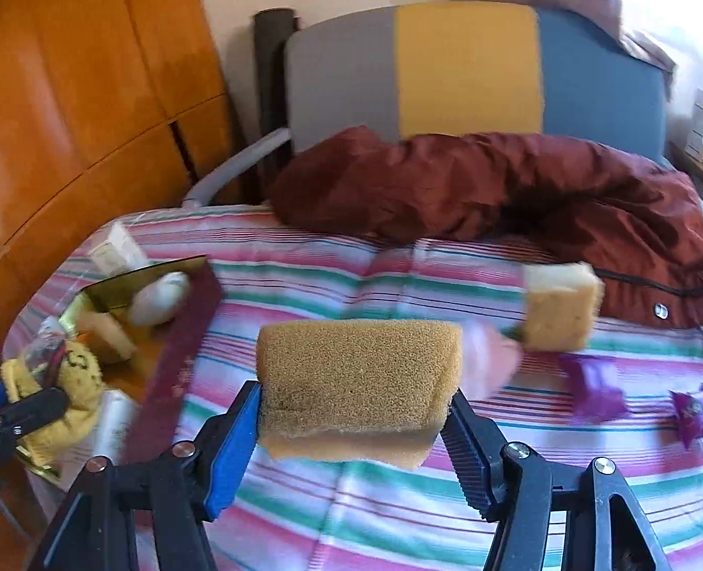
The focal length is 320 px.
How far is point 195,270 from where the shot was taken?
329 millimetres

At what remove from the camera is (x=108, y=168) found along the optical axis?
80.3cm

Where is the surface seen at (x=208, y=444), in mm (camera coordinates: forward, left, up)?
(75, 40, -44)

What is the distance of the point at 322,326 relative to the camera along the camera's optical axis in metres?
0.119

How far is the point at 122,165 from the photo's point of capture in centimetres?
85.4

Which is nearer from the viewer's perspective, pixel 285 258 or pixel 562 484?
pixel 562 484

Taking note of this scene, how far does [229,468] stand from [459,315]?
23.2 cm

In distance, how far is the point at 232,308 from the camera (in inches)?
12.67

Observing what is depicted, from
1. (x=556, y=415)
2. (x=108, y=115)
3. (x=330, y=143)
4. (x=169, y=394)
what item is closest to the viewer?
(x=556, y=415)

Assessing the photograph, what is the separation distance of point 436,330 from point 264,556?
0.181 meters

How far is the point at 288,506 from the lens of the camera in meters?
0.170

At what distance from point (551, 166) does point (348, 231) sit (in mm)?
233

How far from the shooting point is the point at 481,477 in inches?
2.60

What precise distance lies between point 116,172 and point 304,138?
0.675 meters

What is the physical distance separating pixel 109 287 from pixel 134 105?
3.020 feet

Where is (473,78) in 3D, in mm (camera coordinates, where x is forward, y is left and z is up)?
(633, -302, 520)

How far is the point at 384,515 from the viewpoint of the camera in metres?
0.158

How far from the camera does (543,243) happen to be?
30.2cm

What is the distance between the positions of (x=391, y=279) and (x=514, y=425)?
0.178 m

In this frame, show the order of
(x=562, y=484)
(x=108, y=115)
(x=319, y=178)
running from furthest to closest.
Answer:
(x=108, y=115) > (x=319, y=178) > (x=562, y=484)

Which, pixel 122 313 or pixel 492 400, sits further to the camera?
pixel 122 313

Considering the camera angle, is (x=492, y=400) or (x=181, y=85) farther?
(x=181, y=85)

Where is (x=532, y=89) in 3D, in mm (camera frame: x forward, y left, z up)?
(579, -438, 484)
